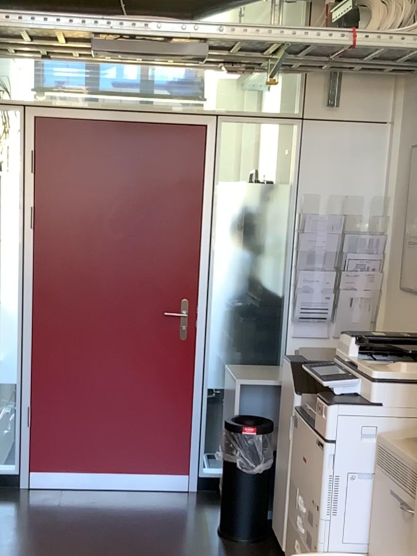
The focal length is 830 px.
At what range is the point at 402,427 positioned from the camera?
307 cm

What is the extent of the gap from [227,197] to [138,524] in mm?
1872

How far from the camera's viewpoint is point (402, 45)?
3.63 meters

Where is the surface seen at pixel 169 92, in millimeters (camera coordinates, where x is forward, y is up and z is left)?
(4583, 999, 214)

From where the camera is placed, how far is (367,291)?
474 cm

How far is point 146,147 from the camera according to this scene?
4.62 metres

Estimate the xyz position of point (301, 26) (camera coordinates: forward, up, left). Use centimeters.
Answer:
(388, 113, -42)

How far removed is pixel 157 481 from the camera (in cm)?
483

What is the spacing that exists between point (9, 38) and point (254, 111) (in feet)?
4.93

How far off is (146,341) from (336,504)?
5.58 ft

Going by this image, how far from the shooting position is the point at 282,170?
15.5 feet

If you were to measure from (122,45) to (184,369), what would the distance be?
6.29 feet

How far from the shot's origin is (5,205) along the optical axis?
4.67 metres

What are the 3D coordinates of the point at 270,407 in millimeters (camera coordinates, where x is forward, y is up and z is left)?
(4452, -696, -333)

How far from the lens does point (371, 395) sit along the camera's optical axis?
328 centimetres

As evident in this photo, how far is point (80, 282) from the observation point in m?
4.65
